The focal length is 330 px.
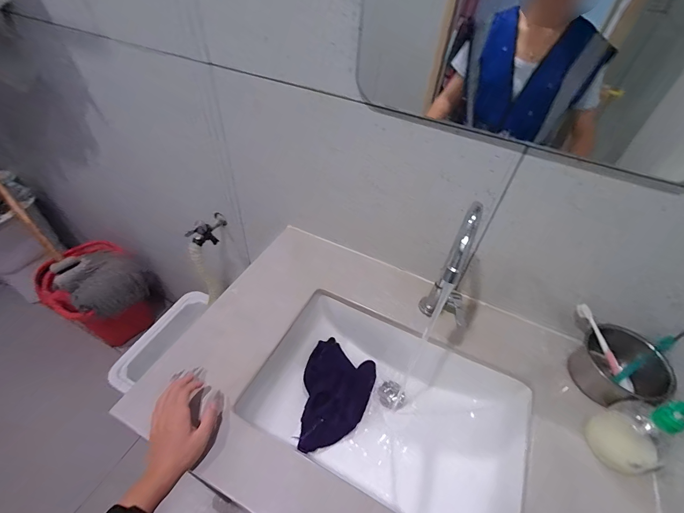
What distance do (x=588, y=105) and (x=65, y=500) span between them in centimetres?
233.6

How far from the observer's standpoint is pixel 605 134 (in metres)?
1.608

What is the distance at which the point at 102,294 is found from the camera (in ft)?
4.249

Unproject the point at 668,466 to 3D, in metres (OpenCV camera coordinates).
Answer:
(0.491, 0.317, 0.494)

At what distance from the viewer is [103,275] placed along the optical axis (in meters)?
1.283

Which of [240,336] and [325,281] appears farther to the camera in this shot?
[325,281]

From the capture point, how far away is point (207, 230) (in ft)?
3.056

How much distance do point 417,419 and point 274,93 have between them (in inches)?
31.18

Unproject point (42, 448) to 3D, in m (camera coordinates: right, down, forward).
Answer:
(-1.248, 0.802, 1.365)

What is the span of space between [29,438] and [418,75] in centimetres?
271.1

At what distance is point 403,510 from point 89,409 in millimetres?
1555

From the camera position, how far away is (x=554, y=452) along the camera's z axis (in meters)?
0.528

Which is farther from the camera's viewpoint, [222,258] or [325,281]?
[222,258]

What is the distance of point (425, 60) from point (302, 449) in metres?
2.169

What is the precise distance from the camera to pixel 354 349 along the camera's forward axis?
80.7 cm

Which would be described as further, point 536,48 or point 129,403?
point 536,48

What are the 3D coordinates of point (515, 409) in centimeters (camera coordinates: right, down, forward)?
(34.3, 30.4, 65.0)

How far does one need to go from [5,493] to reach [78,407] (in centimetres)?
33.3

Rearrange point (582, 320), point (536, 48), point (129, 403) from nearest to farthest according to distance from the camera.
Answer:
point (129, 403)
point (582, 320)
point (536, 48)

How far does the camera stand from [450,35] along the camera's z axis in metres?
1.769

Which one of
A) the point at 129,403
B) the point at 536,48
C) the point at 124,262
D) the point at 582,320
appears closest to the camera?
the point at 129,403

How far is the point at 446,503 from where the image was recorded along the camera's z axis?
577 millimetres

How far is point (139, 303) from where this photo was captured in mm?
1500
